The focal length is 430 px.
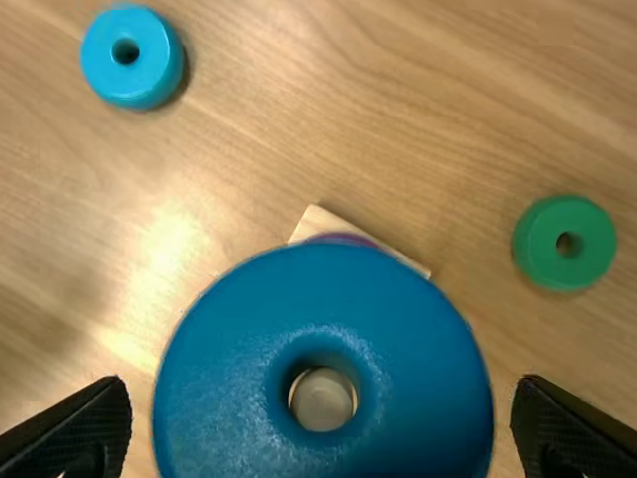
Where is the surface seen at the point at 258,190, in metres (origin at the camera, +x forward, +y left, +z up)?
(0.278, 0.039, 0.031)

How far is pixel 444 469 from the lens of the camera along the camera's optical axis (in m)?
0.07

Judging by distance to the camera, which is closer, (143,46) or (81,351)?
(143,46)

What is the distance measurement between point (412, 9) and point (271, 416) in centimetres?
27.2

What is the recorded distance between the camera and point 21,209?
286 millimetres

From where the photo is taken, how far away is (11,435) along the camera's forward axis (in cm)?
6.7

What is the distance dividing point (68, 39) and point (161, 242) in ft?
0.48

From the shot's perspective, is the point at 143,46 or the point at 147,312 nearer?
the point at 143,46

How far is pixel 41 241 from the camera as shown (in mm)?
286

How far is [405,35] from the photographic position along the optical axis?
27.1 cm

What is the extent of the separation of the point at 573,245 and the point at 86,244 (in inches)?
12.13

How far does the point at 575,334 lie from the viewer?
10.68 inches

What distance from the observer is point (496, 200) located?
271 mm

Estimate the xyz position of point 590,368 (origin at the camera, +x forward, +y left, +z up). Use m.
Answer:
(0.271, -0.173, -0.083)

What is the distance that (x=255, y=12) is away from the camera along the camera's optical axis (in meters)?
0.28

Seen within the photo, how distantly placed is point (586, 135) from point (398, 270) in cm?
25.0

